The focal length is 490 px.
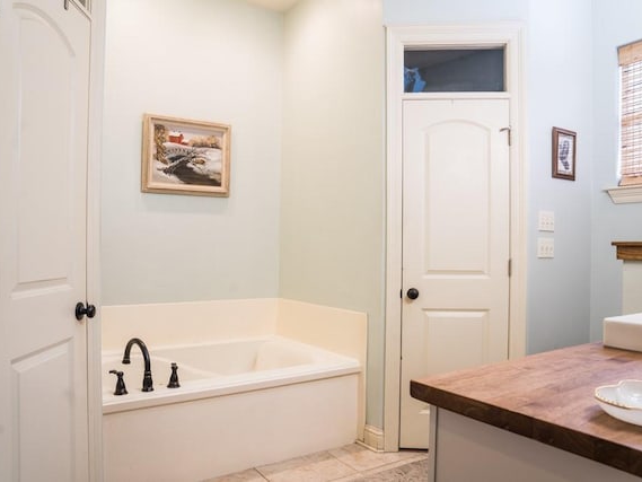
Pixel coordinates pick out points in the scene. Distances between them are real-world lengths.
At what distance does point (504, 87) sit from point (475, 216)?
29.6 inches

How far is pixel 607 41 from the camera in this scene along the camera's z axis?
3224 mm

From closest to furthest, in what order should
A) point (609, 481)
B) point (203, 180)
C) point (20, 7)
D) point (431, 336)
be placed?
1. point (609, 481)
2. point (20, 7)
3. point (431, 336)
4. point (203, 180)

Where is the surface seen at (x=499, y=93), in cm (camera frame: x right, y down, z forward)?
(100, -83, 275)

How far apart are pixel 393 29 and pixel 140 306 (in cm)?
228

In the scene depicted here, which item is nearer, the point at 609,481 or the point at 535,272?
the point at 609,481

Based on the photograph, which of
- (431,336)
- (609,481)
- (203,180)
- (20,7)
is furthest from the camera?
(203,180)

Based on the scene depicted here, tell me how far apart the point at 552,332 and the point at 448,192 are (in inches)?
41.9

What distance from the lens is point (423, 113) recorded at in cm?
279

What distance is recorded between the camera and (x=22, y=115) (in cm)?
143

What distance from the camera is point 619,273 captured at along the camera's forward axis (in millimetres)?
3144

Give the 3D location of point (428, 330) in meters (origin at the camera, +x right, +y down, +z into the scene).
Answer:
(0.61, 0.50, 2.77)

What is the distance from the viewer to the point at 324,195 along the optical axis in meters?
3.21

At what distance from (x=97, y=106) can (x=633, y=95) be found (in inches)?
124

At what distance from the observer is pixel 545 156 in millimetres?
2870

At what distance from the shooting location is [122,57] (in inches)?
121

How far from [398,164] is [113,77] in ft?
6.10

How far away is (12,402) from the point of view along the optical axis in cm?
139

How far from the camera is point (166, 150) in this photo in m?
3.21

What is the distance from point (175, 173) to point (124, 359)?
122 centimetres

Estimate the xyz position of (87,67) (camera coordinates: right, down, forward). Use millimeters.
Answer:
(-862, -641, 1803)

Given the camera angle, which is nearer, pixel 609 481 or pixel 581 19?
pixel 609 481
